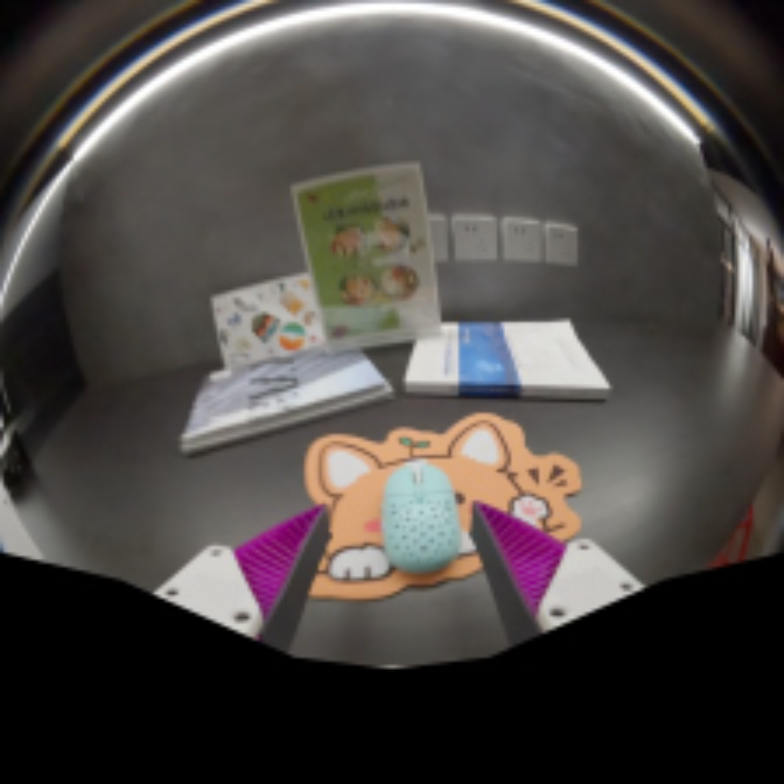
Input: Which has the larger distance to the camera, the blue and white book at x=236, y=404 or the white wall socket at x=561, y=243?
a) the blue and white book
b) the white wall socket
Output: b
